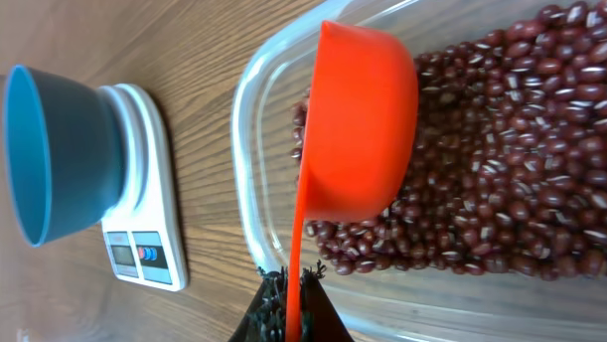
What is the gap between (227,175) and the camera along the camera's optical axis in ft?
0.886

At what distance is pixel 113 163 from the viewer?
28.9 cm

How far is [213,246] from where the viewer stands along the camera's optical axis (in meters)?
0.289

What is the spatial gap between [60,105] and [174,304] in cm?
22.0

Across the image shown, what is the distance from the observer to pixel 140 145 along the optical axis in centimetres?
30.0

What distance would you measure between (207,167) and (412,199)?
0.659ft

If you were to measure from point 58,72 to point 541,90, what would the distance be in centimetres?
68.7

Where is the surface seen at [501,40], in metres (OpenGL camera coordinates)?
(0.076, 0.050, -0.124)

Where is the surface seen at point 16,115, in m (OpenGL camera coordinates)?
(-0.304, 0.058, -0.335)

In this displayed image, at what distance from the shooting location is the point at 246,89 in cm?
14.0

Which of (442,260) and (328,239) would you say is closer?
(442,260)

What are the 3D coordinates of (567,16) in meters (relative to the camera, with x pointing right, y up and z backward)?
(0.087, 0.051, -0.107)

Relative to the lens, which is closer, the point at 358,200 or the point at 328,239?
the point at 358,200

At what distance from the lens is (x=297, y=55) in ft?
0.428

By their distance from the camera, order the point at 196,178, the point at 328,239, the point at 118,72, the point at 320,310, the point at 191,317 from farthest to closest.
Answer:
the point at 118,72 > the point at 191,317 > the point at 196,178 > the point at 328,239 > the point at 320,310

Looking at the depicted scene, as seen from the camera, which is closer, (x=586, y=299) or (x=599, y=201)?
(x=599, y=201)

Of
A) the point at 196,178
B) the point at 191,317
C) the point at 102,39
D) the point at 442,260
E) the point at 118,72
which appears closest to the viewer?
the point at 442,260

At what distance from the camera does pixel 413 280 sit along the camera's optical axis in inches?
6.88

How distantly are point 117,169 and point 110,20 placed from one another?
8.95 inches

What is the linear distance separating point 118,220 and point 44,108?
0.509 feet

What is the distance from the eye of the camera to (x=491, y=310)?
0.499 feet

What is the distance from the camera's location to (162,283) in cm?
32.3

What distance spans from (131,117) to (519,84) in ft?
0.990
